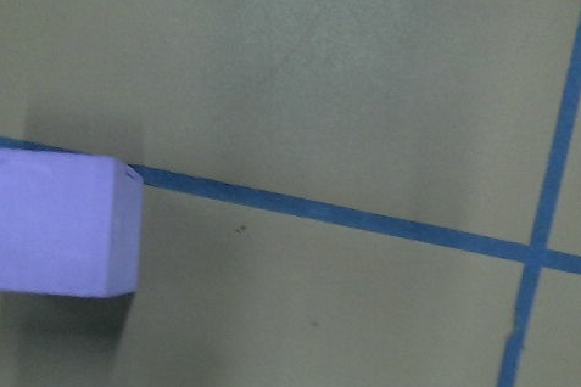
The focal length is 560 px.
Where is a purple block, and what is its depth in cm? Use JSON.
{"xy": [52, 226], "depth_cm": 23.7}
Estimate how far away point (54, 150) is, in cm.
29.4
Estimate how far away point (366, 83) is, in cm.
30.0
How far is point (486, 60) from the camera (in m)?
0.30
